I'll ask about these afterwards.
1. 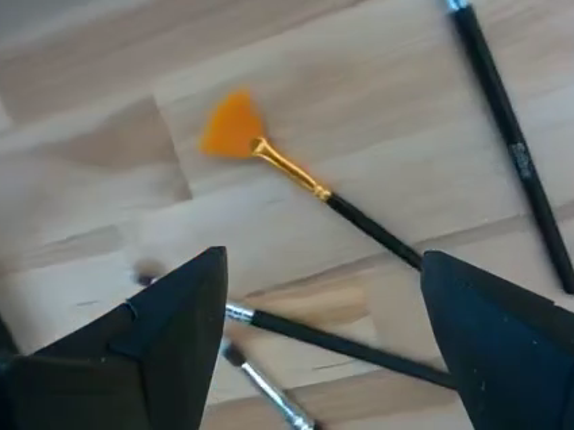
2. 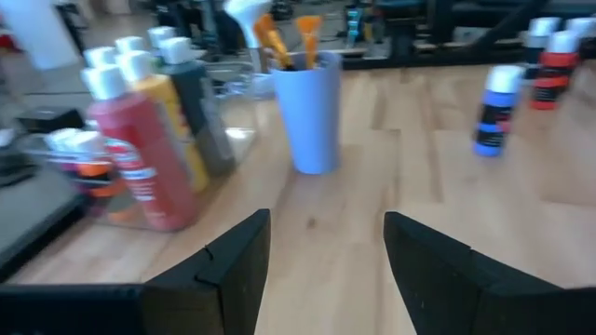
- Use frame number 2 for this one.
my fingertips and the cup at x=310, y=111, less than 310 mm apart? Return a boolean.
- True
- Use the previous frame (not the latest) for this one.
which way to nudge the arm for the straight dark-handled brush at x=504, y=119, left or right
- Confirmed: right.
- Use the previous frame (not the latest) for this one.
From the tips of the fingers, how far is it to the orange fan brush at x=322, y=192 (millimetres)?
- About 41 mm straight-line.
